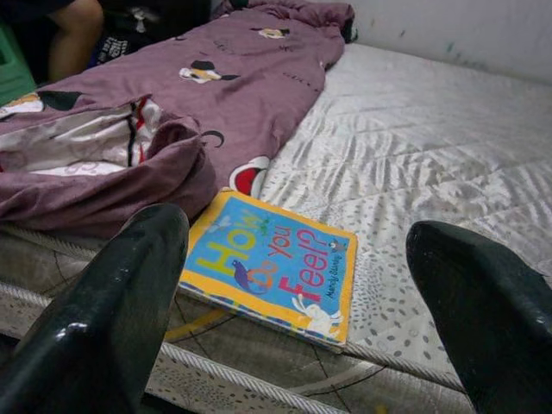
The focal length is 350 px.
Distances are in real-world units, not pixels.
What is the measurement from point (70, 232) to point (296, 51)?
0.860m

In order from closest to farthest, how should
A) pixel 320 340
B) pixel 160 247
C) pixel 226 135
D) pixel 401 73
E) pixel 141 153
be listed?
pixel 160 247
pixel 320 340
pixel 141 153
pixel 226 135
pixel 401 73

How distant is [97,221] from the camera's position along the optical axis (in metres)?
0.341

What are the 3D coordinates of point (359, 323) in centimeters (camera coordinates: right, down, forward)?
(8.2, 11.7, 34.6)

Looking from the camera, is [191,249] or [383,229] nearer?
[191,249]

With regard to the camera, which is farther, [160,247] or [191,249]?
[191,249]

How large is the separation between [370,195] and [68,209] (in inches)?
15.47

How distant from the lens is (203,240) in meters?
0.375

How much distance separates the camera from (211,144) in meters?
0.532

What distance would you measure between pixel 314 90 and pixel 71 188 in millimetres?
624

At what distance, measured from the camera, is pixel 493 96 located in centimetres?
103.2

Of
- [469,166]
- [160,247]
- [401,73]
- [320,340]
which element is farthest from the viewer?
[401,73]

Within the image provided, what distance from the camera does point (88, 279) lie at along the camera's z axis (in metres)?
0.062

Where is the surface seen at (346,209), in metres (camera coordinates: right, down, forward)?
(0.098, 0.004, 0.492)

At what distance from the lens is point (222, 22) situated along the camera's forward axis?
3.824 ft

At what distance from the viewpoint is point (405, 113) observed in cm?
81.8

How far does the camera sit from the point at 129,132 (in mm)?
440

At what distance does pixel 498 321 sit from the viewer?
63mm

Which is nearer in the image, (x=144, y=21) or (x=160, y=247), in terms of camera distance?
(x=160, y=247)

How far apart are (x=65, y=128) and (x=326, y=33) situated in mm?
1063

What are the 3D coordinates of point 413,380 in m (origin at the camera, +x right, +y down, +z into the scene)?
(0.124, 0.158, 0.311)

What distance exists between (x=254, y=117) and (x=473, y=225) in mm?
388

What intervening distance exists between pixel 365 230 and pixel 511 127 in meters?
0.643
